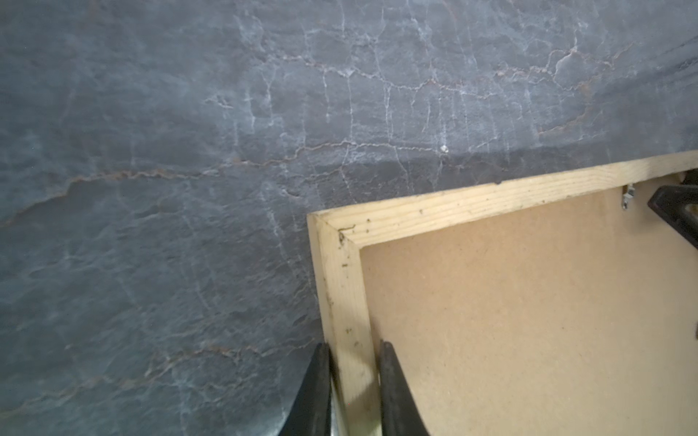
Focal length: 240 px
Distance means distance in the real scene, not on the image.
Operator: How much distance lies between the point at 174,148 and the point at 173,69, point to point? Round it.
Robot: 1 inch.
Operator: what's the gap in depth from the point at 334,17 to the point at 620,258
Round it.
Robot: 2 inches.
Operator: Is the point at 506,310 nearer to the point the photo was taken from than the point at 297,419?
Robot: Nope.
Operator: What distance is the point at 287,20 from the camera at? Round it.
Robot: 4 inches.
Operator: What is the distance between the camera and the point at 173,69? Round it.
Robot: 3 inches.
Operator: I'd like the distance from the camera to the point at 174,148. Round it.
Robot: 3 inches.
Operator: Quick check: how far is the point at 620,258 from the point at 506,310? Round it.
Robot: 4 inches.
